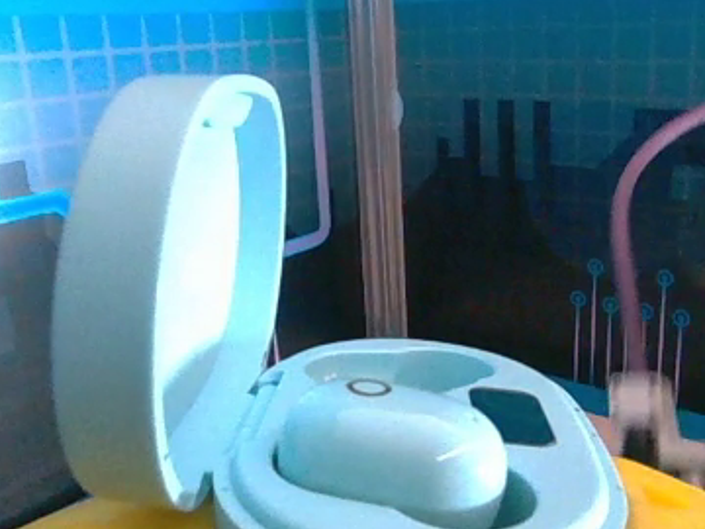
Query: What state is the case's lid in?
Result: Open
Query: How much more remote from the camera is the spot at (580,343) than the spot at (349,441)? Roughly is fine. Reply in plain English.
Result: It's 75 cm deeper.
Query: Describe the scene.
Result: A pale earbud case stands on a yellow surface with its lid raised, and a rounded earbud sits in one of its recesses. Behind it are a vertical post, a pale grid pattern and dark panels with thin lines ending in small circles. A pinkish cable curves down on the right.
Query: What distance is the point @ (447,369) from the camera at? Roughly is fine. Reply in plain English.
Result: Its depth is about 10 cm.
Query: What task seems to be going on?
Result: It looks like earbuds are being put into or taken out of their case.
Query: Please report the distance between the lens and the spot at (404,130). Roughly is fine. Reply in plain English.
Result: Depth: 89 cm.
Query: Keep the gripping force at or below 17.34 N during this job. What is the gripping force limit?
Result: 17.34 N
